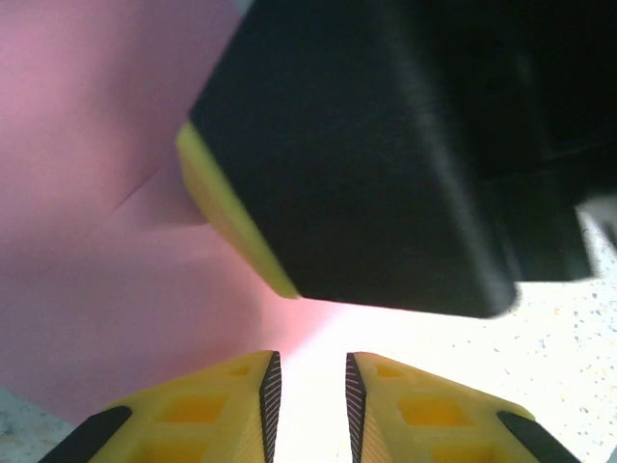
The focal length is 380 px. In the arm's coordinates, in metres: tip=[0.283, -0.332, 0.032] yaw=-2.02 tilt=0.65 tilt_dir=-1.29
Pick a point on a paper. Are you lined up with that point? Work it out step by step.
Paper: pixel (87, 193)
Spot straight below the gripper: (282, 345)
Error right in the image ≈ -0.048 m
Error up in the image ≈ 0.044 m
Image right, in the arm's axes = (cos(yaw), sin(yaw)) = (cos(-2.02), sin(-2.02)) = (-0.434, -0.901)
Image up, in the arm's axes = (-sin(yaw), cos(yaw)) = (0.901, -0.434)
Move = error right · image right + error up · image up = -0.048 · (-0.434, -0.901) + 0.044 · (0.901, -0.434) = (0.060, 0.024) m
Goal = tip + move = (0.283, -0.332) + (0.060, 0.024) = (0.343, -0.308) m
Length of the move = √(0.060² + 0.024²) = 0.065 m
Lined up (within 0.02 m)? 0.065 ≥ 0.02, so no
